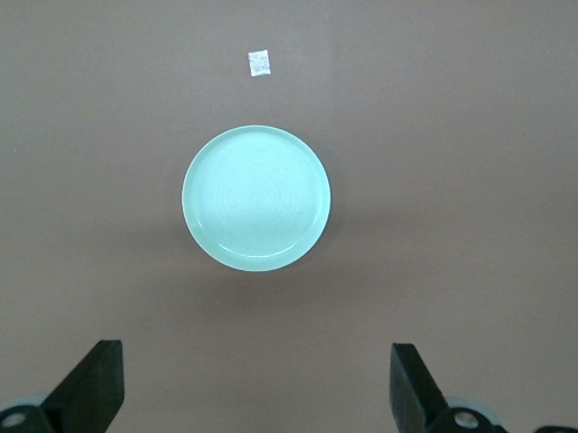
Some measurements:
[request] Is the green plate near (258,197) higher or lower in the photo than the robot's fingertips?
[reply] higher
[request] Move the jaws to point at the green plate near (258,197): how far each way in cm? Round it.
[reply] 3 centimeters left and 0 centimeters up
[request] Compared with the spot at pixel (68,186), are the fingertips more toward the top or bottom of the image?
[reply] bottom
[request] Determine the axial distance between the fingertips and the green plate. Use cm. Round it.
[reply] 42 centimeters
